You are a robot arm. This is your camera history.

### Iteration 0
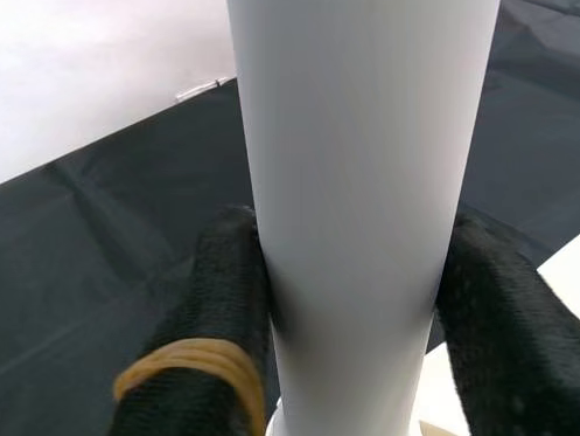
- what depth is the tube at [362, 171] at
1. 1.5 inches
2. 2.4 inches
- 2
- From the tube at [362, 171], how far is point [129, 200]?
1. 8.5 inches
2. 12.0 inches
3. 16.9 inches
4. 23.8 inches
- 2
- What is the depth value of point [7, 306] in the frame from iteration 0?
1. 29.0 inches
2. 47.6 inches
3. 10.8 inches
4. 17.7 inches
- 3
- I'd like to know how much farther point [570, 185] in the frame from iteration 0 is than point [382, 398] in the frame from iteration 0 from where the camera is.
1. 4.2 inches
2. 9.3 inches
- 2

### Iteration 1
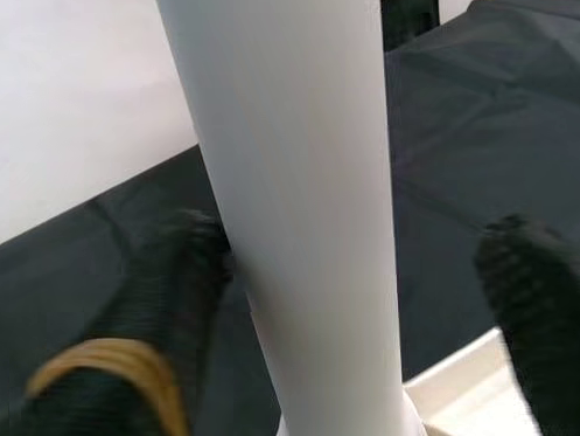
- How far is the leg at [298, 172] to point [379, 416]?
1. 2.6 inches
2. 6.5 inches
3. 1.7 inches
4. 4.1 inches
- 1
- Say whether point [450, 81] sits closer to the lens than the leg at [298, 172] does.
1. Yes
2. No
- 2
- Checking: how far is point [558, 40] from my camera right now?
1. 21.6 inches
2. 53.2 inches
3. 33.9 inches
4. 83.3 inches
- 1
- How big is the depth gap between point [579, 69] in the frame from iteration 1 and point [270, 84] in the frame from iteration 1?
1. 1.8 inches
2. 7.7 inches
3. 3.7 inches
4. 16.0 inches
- 4
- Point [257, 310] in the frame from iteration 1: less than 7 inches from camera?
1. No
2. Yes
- 2
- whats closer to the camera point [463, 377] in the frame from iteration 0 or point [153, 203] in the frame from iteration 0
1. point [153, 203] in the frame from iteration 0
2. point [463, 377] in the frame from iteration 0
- 2
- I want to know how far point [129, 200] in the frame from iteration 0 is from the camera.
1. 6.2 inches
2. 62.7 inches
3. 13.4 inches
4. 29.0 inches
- 3
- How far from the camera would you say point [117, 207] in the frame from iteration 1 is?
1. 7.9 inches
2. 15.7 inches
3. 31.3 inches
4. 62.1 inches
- 2
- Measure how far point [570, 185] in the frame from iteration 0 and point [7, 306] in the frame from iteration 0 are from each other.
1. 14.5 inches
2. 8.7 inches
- 1
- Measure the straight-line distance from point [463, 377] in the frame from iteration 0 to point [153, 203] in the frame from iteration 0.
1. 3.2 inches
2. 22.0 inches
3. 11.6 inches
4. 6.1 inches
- 3
